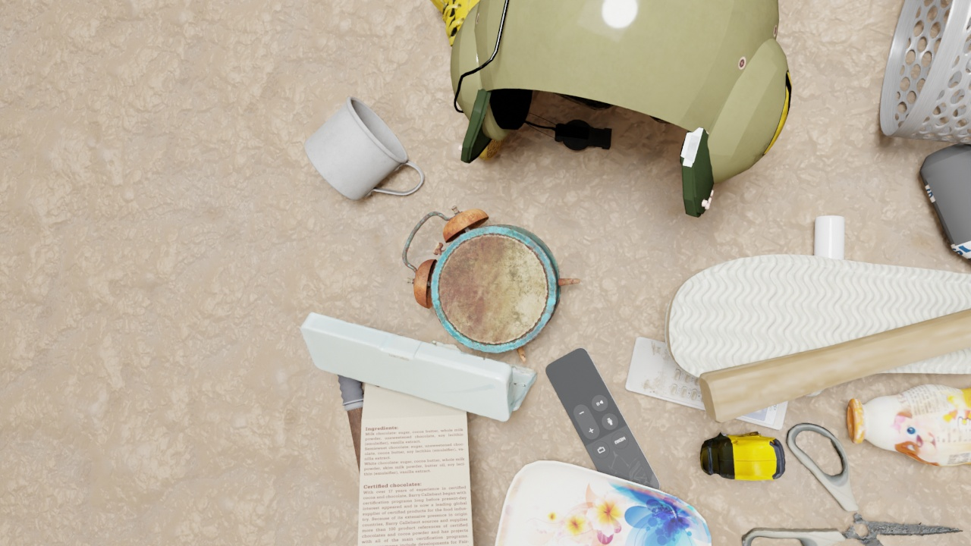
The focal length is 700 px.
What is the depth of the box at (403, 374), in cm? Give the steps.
Edges: (300, 332), (525, 396)
Actual size ≈ 21.6 cm
Size in the image = √((525 - 300)² + (396 - 332)²) = 234 px
Depth = focal length · actual size / size in the image = 700 · 21.6 / 234 = 64.6 cm
